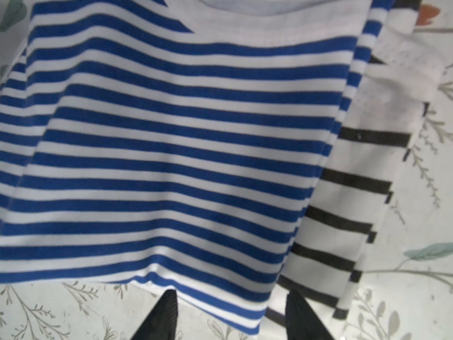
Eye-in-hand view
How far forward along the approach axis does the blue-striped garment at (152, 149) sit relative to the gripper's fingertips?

About 1.5 in.

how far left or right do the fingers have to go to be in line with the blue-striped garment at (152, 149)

1.4 in left or so.

